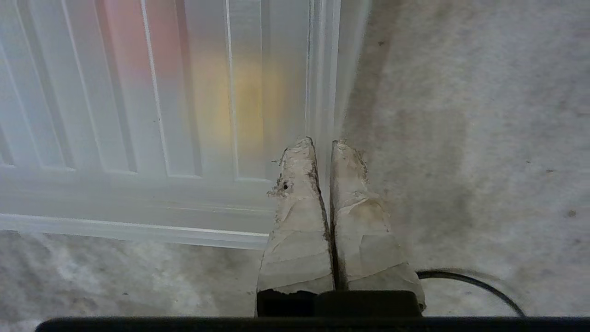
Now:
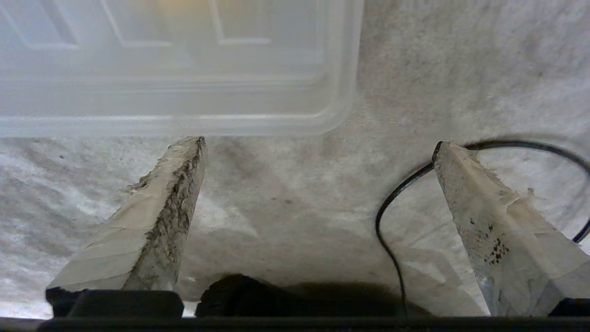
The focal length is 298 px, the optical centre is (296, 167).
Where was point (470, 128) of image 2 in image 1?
[422, 257]
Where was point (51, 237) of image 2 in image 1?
[13, 295]
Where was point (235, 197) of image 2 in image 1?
[216, 284]
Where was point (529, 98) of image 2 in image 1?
[465, 242]
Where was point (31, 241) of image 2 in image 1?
out of view
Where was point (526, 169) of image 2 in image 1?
[470, 302]
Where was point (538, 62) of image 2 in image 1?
[467, 216]
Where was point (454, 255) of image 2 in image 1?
out of view
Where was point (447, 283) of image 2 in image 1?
out of view
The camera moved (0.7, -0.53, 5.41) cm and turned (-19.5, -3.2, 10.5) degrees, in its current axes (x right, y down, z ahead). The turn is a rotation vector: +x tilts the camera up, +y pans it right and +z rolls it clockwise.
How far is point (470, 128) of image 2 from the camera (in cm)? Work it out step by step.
Same point in image 1: (422, 257)
Lens distortion: small
With the camera's turn undone = (422, 257) rotated by (19.5, 3.2, -10.5) degrees = (443, 129)
Parallax in x = 443 - 470 = -27 px
Pixels from centre = 443 - 296 = 147 px
Depth = (focal length * move right - pixels from centre * move ahead) / parallax = (298 * 0.7 - 147 * 5.41) / (-27) = (208.6 - 795.27) / (-27) = -586.67 / (-27) = 21.7 cm
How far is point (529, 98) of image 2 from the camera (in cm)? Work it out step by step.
Same point in image 1: (465, 242)
Lens distortion: small
With the camera's turn undone = (465, 242) rotated by (19.5, 3.2, -10.5) degrees = (488, 106)
Parallax in x = 488 - 529 = -41 px
Pixels from centre = 488 - 296 = 192 px
Depth = (focal length * move right - pixels from centre * move ahead) / parallax = (298 * 0.7 - 192 * 5.41) / (-41) = (208.6 - 1038.72) / (-41) = -830.12 / (-41) = 20.2 cm
